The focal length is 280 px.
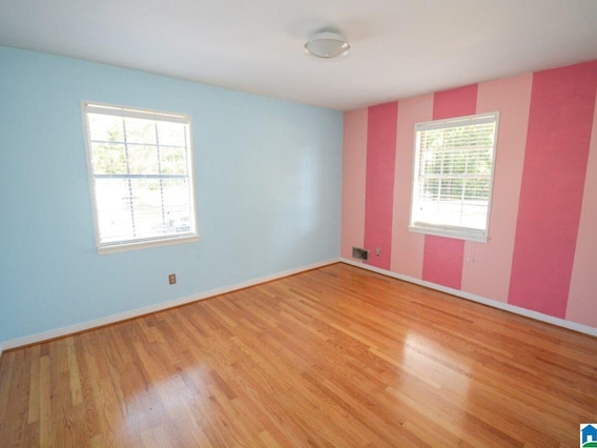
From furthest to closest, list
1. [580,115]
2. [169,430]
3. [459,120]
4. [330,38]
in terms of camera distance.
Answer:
1. [459,120]
2. [580,115]
3. [330,38]
4. [169,430]

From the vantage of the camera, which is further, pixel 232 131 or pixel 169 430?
pixel 232 131

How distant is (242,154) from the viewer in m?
3.68

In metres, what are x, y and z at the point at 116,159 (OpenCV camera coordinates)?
(-1.80, -0.64, 2.87)

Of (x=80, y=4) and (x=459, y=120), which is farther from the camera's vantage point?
(x=459, y=120)

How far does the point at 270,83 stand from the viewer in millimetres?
3254

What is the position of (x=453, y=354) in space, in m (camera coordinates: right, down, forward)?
(1.33, 1.11, 2.36)

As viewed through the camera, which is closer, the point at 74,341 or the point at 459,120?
the point at 74,341

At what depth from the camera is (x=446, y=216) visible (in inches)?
142

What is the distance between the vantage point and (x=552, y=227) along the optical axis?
2772mm

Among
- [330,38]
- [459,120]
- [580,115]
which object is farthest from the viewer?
[459,120]

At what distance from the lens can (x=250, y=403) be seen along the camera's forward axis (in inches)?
74.7

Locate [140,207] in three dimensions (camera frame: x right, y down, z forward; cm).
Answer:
(-167, -17, 306)

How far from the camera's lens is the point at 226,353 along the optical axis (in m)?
2.44

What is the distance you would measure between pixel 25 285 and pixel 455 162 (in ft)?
15.2

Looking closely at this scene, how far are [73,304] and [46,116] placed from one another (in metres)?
1.72

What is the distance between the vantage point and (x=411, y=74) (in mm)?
2859

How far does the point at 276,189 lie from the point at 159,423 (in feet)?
9.66

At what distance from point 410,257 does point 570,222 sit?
5.80 ft

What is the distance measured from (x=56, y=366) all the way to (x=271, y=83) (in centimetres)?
332

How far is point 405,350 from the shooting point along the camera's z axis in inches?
95.7

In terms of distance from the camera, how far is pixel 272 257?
164 inches

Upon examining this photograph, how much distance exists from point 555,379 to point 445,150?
255 cm
